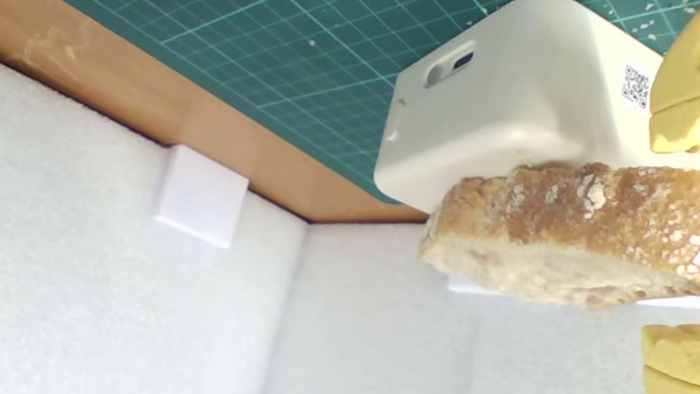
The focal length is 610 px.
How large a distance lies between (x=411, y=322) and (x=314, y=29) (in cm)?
28.2

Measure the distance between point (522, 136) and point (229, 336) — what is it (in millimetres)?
397

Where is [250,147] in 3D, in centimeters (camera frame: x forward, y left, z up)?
(48.8, 7.9, 4.0)

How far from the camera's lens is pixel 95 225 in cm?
47.6

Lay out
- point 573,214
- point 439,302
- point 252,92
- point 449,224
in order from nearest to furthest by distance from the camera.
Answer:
point 573,214
point 449,224
point 252,92
point 439,302

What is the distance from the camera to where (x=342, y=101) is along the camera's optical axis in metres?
0.37

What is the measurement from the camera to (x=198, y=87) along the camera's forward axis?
40.9cm

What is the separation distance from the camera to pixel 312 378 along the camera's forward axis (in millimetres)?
549

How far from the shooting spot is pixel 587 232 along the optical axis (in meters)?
0.21

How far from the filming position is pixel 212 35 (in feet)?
1.11

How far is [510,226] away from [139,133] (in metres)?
0.38

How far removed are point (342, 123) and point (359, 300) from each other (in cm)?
20.9

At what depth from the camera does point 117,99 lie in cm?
46.1

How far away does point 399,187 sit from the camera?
12.17 inches

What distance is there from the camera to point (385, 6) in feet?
0.92

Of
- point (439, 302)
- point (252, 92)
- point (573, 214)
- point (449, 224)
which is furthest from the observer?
point (439, 302)

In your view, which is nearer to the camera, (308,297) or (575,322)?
(575,322)

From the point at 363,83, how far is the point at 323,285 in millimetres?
286

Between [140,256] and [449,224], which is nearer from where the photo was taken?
[449,224]

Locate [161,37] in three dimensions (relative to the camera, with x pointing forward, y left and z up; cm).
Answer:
(35.2, 10.8, 9.0)

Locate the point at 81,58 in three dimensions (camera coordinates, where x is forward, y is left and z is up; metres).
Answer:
(0.410, 0.179, 0.092)

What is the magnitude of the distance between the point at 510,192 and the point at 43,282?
0.36 metres
